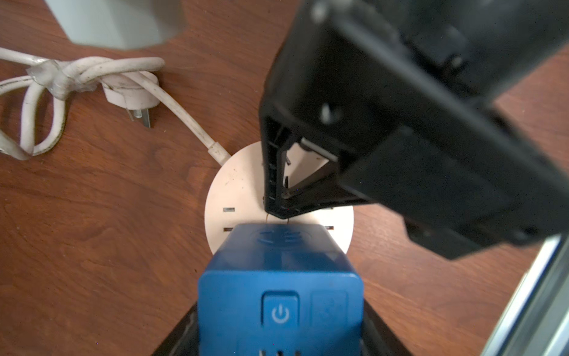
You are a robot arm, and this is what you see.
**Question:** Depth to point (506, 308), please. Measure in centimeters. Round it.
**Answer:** 17 centimeters from the camera.

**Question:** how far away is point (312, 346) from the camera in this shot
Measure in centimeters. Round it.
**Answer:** Looks like 7 centimeters.

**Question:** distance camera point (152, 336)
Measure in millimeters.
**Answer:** 166 millimeters or so.

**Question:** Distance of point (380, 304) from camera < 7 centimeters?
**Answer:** no

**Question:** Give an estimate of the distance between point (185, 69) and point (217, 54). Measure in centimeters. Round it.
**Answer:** My estimate is 3 centimeters.

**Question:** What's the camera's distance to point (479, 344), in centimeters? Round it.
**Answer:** 17 centimeters from the camera.

